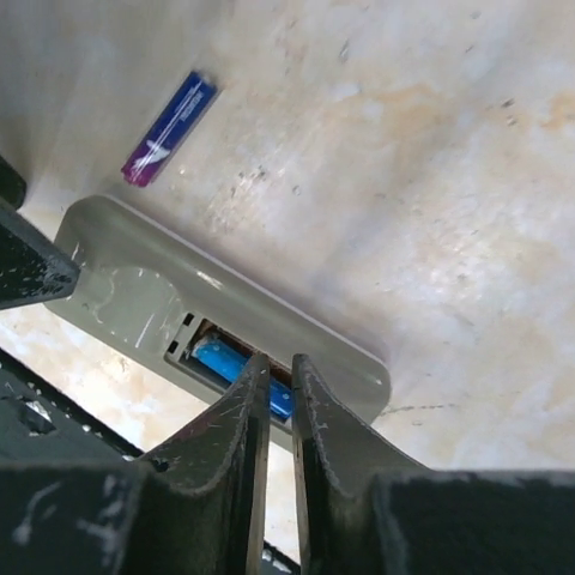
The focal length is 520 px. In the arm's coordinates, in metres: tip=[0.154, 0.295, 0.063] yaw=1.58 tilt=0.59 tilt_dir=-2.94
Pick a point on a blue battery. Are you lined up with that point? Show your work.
Blue battery: pixel (225, 362)
Where the gripper would land: (294, 325)
Error right in the picture ≈ -0.024 m
Error up in the picture ≈ -0.014 m
Picture right, in the arm's axes = (cos(yaw), sin(yaw)) = (cos(1.58), sin(1.58)) = (-0.009, 1.000)
Picture up, in the arm's axes = (-sin(yaw), cos(yaw)) = (-1.000, -0.009)
Move = error right × picture right + error up × picture up = -0.024 × (-0.009, 1.000) + (-0.014) × (-1.000, -0.009) = (0.014, -0.024) m
New position = tip + move = (0.154, 0.295) + (0.014, -0.024) = (0.168, 0.271) m
Distance to move = √(0.014² + (-0.024)²) = 0.028 m
Lined up (within 0.02 m)? 0.028 ≥ 0.02, so no
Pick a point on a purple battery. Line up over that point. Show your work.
Purple battery: pixel (191, 101)
Where the gripper would land: (294, 325)
Error right in the picture ≈ -0.034 m
Error up in the picture ≈ 0.073 m
Picture right, in the arm's axes = (cos(yaw), sin(yaw)) = (cos(1.58), sin(1.58)) = (-0.009, 1.000)
Picture up, in the arm's axes = (-sin(yaw), cos(yaw)) = (-1.000, -0.009)
Move = error right × picture right + error up × picture up = -0.034 × (-0.009, 1.000) + 0.073 × (-1.000, -0.009) = (-0.073, -0.035) m
New position = tip + move = (0.154, 0.295) + (-0.073, -0.035) = (0.081, 0.260) m
Distance to move = √((-0.073)² + (-0.035)²) = 0.081 m
Already lined up (within 0.02 m)? 0.081 ≥ 0.02, so no
